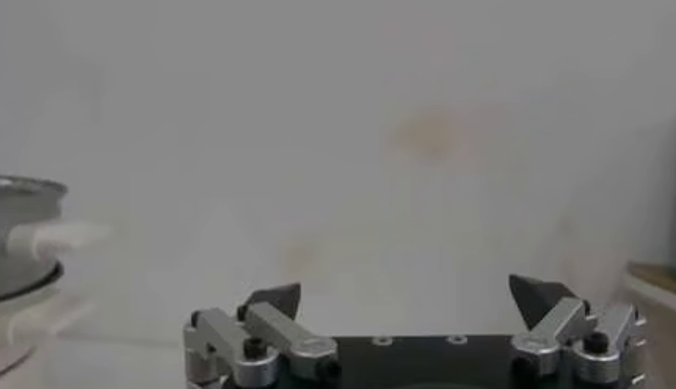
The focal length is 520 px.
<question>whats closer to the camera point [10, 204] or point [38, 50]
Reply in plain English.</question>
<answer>Point [10, 204], by the look of it.</answer>
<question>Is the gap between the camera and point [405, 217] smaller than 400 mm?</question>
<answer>nope</answer>
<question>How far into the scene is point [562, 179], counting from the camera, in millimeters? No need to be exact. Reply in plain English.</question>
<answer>About 683 mm.</answer>
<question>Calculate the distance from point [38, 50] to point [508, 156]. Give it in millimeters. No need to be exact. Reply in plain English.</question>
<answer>The distance is about 649 mm.</answer>
